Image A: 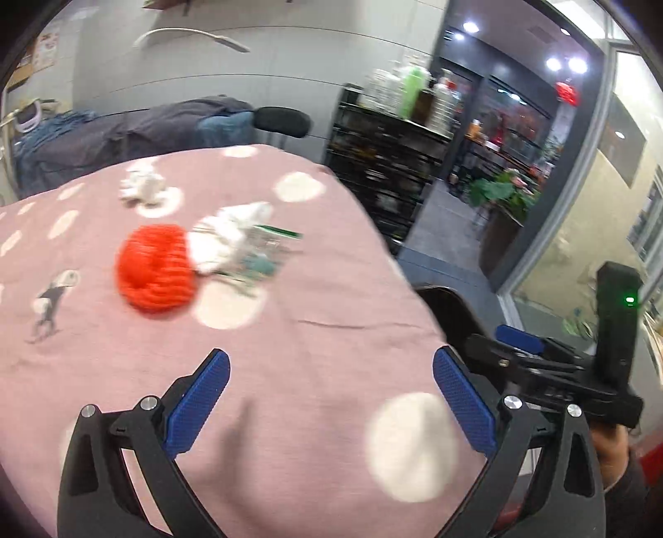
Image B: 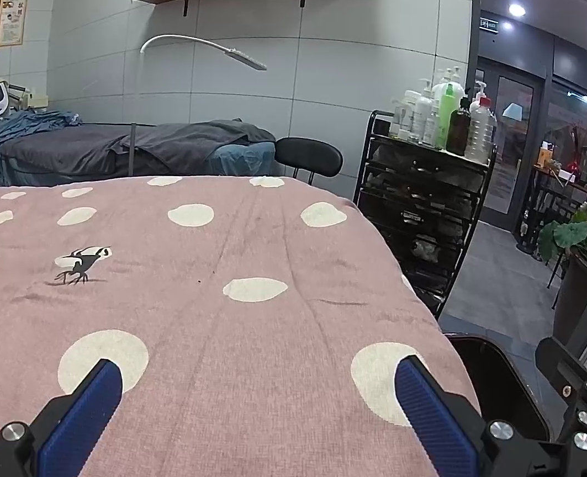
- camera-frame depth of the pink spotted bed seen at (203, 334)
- 23.7 centimeters
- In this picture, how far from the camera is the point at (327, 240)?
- 43.1 centimeters
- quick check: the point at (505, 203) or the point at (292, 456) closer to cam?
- the point at (292, 456)
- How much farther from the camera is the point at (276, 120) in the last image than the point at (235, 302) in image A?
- 130.3 centimeters
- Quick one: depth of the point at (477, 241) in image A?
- 237.7 centimeters
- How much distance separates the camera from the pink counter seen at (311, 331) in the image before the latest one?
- 17.6 centimeters
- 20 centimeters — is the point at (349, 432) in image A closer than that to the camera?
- yep
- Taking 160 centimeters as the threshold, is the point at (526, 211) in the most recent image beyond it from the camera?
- yep
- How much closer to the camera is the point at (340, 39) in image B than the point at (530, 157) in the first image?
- 177.2 centimeters
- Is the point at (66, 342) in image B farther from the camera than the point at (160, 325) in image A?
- yep
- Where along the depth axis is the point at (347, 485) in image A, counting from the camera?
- 9.6 centimeters
